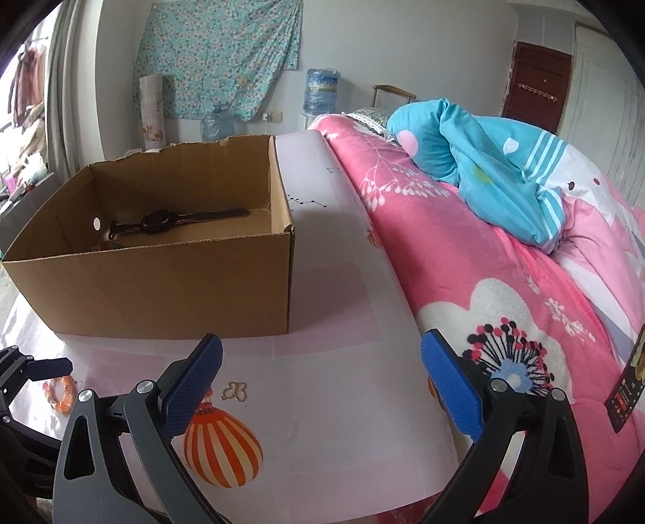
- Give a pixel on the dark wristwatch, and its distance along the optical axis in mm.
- (161, 221), 290 millimetres
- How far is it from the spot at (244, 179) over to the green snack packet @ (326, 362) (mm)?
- I can't answer that: there isn't a green snack packet in the photo.
